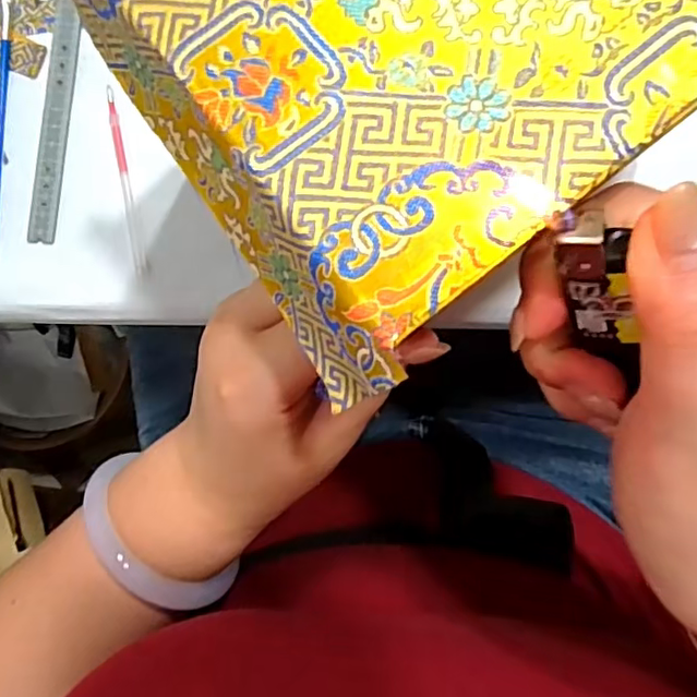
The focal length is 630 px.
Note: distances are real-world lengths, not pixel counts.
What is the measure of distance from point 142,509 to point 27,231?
0.543ft

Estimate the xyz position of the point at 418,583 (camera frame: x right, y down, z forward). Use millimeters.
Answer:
(30, 104, 314)

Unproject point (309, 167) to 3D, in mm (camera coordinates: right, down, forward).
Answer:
(-10, -46, 153)

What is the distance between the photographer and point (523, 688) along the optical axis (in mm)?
234

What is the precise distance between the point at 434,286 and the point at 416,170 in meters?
0.03

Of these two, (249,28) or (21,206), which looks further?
(21,206)

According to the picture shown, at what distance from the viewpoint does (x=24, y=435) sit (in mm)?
815

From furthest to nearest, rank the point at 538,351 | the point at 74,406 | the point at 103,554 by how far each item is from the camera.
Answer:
the point at 74,406 → the point at 103,554 → the point at 538,351

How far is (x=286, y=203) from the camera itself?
154 millimetres

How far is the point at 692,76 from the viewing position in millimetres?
150

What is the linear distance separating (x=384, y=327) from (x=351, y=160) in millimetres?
42

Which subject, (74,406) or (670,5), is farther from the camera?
(74,406)

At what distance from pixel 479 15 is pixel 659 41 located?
43 millimetres

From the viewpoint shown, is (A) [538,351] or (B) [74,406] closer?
(A) [538,351]

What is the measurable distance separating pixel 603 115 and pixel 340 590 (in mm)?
232

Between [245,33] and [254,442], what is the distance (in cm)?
14.5

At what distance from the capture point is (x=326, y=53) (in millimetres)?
151

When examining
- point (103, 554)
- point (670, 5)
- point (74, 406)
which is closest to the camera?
point (670, 5)

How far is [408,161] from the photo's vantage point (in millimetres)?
153

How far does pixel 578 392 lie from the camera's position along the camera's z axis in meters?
0.19

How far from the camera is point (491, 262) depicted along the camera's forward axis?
6.04 inches

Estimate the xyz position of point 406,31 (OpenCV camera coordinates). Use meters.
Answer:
(0.014, -0.081, 0.151)

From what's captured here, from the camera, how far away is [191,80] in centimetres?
15.2
